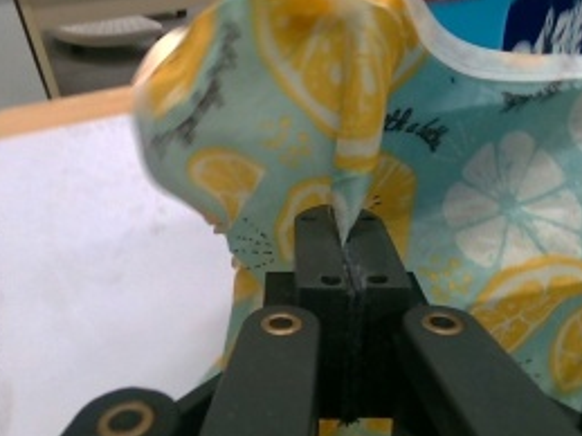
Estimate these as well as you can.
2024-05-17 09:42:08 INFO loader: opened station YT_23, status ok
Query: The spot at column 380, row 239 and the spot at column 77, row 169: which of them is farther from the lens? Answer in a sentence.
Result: The spot at column 77, row 169, it's more distant.
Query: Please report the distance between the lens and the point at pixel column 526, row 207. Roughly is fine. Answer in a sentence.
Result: The camera is 14 centimetres from the point at pixel column 526, row 207.
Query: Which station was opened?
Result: YT_23
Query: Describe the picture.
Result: A black two-fingered gripper pinches a teal cloth-like item printed with citrus slices, beside a white surface with a wooden-looking edge.
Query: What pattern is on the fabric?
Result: Yellow citrus slices on teal
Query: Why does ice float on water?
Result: Ice is less dense than liquid water.
